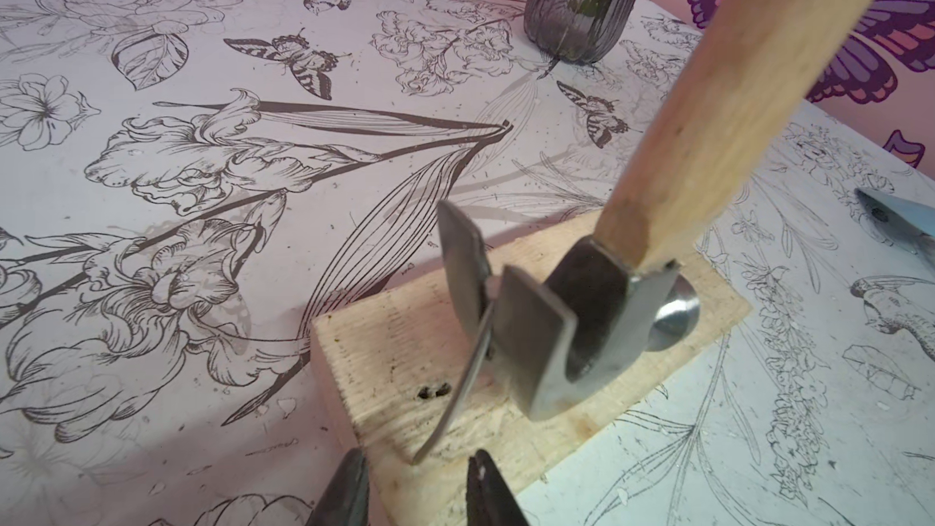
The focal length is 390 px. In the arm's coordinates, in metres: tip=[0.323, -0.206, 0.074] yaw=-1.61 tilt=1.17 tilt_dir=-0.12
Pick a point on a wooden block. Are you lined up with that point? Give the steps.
Wooden block: pixel (391, 346)
Spot straight below the gripper: (402, 492)
Gap right in the picture ≈ -0.006 m
Gap up in the picture ≈ 0.044 m
Picture right, in the arm's axes = (cos(yaw), sin(yaw)) = (cos(-1.61), sin(-1.61)) = (-0.039, -0.999)
Picture up, in the arm's axes = (-sin(yaw), cos(yaw)) = (0.999, -0.039)
Move = gap right * picture right + gap up * picture up = -0.006 * (-0.039, -0.999) + 0.044 * (0.999, -0.039) = (0.044, 0.004) m
New position = tip + move = (0.323, -0.206) + (0.044, 0.004) = (0.367, -0.202) m
Length of the move = sqrt(0.044^2 + 0.004^2) = 0.044 m
Lined up (within 0.02 m)? 0.044 >= 0.02, so no
